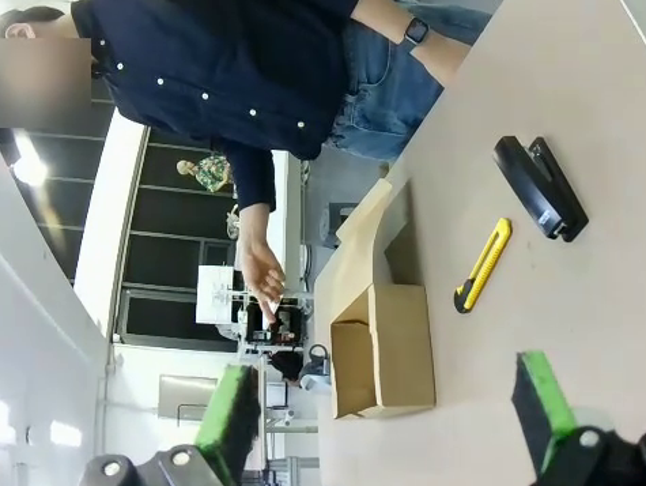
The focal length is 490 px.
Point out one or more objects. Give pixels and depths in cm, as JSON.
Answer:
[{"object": "knife", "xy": [482, 266], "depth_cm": 56.4}]

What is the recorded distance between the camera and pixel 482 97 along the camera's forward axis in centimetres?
60.0

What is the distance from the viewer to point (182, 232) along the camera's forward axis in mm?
6920

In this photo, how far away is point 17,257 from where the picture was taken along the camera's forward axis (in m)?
3.023

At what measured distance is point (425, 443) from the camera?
0.676m

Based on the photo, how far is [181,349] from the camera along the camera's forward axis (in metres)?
6.179

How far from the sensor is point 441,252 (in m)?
0.689

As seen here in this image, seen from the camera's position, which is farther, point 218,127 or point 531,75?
point 218,127

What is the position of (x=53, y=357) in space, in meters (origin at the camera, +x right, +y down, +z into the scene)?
(-2.416, 1.024, 3.845)

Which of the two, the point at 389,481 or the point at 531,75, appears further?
the point at 389,481

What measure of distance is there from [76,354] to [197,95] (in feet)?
15.146

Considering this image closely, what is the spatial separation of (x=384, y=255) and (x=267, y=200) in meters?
0.312

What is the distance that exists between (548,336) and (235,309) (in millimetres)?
4916

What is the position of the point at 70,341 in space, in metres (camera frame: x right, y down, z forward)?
(-2.506, 0.970, 4.334)

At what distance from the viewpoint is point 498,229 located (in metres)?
0.533

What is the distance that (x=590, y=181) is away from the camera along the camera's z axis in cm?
39.8

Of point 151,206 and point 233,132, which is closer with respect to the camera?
point 233,132

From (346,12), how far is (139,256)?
648.1cm
